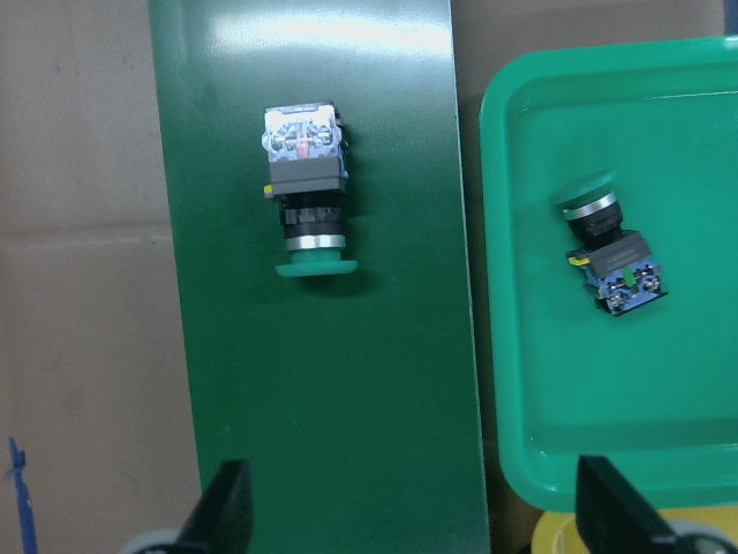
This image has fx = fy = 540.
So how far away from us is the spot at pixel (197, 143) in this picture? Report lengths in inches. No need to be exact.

~11 inches

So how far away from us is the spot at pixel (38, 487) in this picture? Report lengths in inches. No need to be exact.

~14 inches

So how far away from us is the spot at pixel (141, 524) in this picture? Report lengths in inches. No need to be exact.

~14 inches

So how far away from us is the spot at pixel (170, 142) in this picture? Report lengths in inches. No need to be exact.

~11 inches

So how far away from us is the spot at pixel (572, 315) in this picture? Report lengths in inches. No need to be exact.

~13 inches

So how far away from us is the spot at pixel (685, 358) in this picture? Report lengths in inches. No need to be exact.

~13 inches

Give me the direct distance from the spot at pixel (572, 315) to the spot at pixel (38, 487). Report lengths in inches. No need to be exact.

~15 inches

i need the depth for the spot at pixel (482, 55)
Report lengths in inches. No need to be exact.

~13 inches

